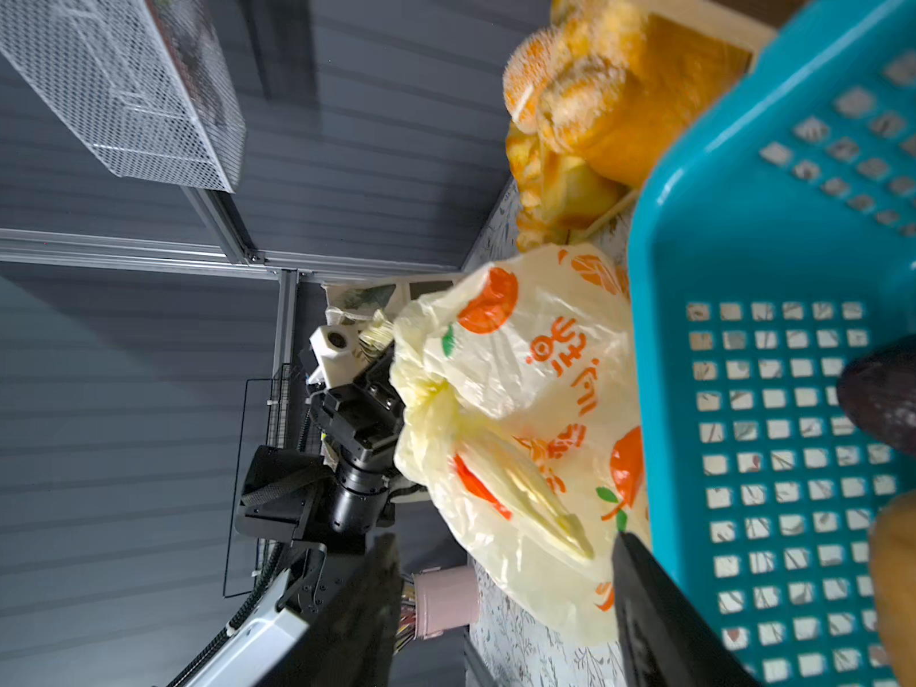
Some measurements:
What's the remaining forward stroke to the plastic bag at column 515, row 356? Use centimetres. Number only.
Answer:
11.4
